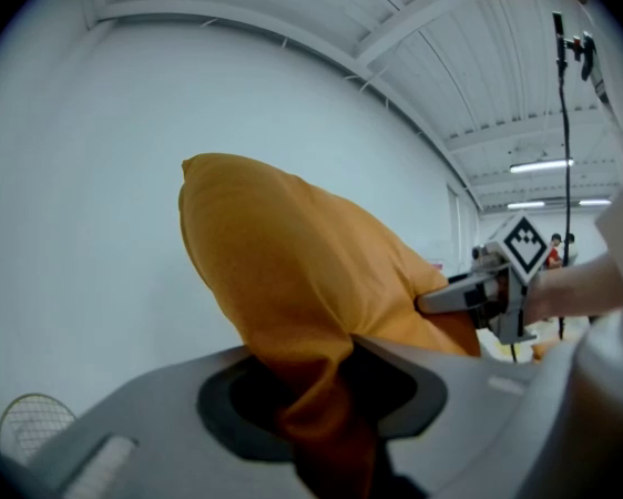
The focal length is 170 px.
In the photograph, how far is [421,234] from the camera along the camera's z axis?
1460 millimetres

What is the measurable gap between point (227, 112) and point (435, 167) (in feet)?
7.838

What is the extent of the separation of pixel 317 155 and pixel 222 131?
0.495 metres

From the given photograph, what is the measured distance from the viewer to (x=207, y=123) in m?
0.569

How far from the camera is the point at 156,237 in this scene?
490 millimetres

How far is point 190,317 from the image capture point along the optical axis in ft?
1.779

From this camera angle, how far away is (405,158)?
1364mm

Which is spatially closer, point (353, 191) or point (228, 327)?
point (228, 327)

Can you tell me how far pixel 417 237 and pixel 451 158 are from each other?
1.702 metres

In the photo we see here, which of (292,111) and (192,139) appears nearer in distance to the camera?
(192,139)

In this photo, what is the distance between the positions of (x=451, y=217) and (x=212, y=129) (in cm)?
346.9

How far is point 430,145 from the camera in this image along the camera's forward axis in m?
1.805

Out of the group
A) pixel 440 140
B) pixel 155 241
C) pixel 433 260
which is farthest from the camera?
pixel 440 140

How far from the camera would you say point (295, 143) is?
0.791 m

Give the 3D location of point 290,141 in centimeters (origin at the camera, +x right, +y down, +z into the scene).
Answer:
(-10.4, -55.7, 77.7)

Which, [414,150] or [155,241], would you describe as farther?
[414,150]

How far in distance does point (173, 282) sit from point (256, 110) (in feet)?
2.855

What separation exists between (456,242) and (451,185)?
105.7cm

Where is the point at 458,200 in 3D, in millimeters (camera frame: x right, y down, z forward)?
(3135, -1085, 2846)

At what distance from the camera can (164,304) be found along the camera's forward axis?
1.619 feet

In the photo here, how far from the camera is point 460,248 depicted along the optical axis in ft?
9.117

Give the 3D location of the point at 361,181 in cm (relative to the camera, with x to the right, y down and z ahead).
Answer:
(32.8, -44.6, 102.8)

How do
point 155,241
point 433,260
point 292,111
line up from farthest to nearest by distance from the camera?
point 433,260
point 292,111
point 155,241
